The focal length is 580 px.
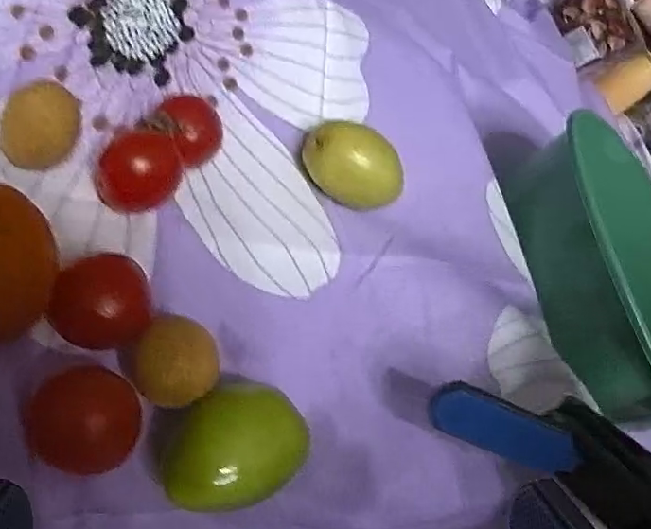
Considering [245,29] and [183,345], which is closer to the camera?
[183,345]

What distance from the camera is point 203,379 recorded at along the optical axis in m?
0.153

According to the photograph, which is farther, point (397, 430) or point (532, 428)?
point (397, 430)

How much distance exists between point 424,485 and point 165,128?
159 mm

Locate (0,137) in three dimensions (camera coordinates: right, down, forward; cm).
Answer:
(-9.8, -4.1, 15.6)

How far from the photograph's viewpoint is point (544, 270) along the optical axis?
277mm

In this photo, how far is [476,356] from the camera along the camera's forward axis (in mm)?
243

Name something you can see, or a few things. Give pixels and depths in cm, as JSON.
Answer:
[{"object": "green bowl", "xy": [619, 273], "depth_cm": 24.3}]

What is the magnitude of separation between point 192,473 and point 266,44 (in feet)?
0.609

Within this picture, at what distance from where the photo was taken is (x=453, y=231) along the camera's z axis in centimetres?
27.3

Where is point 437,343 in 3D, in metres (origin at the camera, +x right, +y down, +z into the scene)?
(0.048, 0.033, 0.243)

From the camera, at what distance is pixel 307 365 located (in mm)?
204

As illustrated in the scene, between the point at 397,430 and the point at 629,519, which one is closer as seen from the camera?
the point at 629,519

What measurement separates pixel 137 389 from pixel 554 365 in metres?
0.182

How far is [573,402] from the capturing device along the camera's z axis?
0.209 metres

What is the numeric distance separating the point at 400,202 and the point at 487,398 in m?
0.112

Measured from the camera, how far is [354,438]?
7.90 inches

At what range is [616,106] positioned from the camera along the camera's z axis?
0.794 meters
